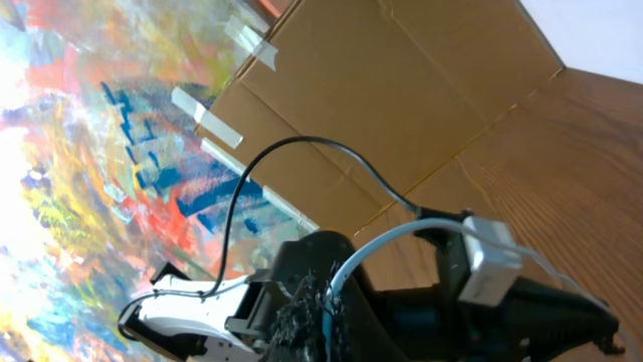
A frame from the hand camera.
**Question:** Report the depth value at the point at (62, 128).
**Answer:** 95.9 cm

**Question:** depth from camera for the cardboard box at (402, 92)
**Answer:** 86.7 cm

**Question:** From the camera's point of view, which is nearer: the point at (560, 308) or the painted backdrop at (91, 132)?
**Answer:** the point at (560, 308)

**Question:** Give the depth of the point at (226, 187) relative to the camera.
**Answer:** 102.9 cm

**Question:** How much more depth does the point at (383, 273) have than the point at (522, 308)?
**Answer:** 62.5 cm

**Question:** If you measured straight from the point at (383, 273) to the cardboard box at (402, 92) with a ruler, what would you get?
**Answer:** 48.0 cm

